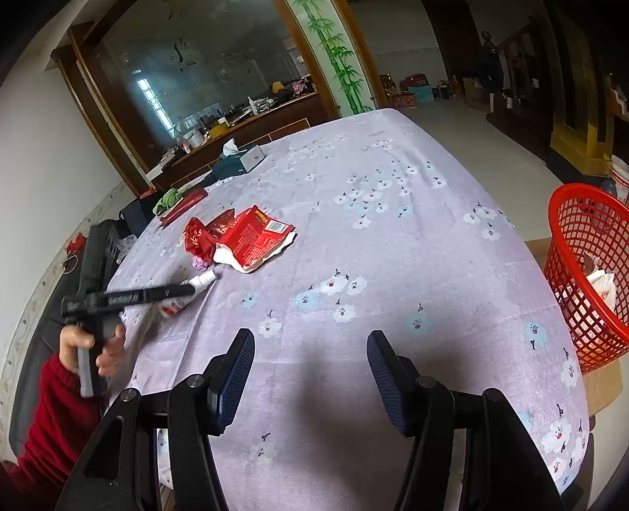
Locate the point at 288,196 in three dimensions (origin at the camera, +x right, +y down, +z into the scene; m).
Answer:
(-0.037, -0.129, 0.398)

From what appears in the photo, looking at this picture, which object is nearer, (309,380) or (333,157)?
(309,380)

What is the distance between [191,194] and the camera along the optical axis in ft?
2.11

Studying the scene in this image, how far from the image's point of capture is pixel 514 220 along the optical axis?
40.51 inches

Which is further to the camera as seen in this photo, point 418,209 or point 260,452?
point 418,209

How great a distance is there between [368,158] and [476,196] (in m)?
0.22

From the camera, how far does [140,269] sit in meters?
0.49

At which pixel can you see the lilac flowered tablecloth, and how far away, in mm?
(393, 244), 231 mm

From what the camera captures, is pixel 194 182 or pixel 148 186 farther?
pixel 148 186

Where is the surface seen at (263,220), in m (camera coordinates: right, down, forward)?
(-0.064, -0.071, 0.325)

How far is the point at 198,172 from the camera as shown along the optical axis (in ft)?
4.04

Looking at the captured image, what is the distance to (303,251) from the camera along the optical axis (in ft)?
0.92

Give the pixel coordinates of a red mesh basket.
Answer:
(590, 275)

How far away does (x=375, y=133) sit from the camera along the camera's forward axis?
47.7 cm

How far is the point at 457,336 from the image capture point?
14.5 cm

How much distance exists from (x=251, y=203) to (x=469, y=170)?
5.922 ft

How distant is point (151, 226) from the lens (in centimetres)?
69.9

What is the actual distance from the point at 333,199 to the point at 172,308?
0.28m

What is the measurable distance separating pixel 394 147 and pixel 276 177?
25.2 centimetres
